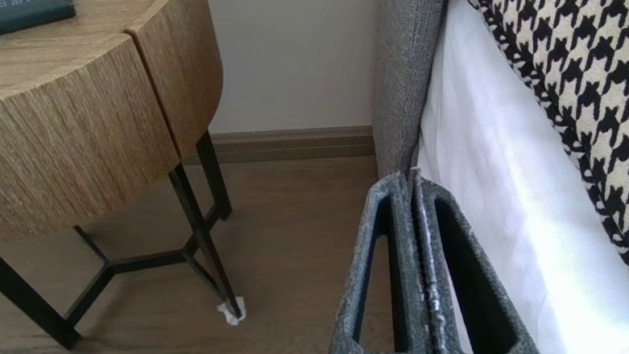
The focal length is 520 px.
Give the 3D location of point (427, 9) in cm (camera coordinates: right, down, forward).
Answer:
(12.1, -17.9, 55.7)

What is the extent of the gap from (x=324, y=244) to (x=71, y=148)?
2.317 feet

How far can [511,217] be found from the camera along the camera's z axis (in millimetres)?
324

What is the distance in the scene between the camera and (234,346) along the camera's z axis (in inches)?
37.41

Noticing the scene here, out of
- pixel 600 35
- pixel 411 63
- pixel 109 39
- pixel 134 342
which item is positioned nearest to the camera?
pixel 600 35

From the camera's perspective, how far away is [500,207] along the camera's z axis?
345mm

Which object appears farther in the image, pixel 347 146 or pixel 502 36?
pixel 347 146

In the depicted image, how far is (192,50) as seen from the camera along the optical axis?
528 mm

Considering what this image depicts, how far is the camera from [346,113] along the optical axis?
1.15 m

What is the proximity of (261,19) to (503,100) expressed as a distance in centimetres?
64.9

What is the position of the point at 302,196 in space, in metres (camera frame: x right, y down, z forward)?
(-0.026, 0.046, 1.201)

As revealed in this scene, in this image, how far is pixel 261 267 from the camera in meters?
1.07

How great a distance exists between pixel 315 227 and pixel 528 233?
0.87 m

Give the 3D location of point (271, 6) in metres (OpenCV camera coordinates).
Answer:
(-0.073, -0.291, 0.921)

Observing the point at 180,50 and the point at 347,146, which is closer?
the point at 180,50

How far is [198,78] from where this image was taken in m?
0.55

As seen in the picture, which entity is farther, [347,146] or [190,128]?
[347,146]

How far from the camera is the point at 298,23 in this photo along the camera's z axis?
0.95 meters

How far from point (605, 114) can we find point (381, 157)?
2.051 ft

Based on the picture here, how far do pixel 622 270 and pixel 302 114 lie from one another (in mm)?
911

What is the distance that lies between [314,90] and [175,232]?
428mm

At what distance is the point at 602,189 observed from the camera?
0.27 meters

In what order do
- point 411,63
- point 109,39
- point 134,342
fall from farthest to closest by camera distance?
point 134,342
point 411,63
point 109,39
